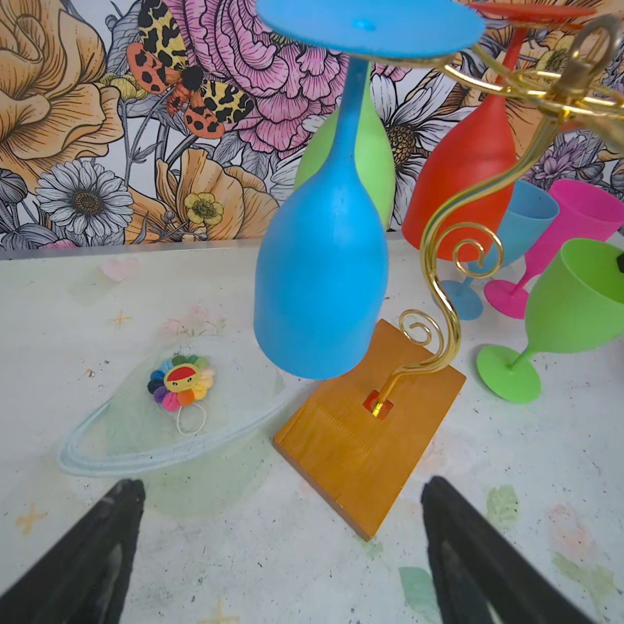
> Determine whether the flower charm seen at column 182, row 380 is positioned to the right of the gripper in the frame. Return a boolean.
false
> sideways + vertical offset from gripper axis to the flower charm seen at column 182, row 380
4.2 inches to the left; 6.3 inches down
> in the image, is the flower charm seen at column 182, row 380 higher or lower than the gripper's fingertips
higher
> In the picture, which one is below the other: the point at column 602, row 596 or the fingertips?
the point at column 602, row 596
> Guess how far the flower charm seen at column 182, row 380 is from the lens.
15.4 inches
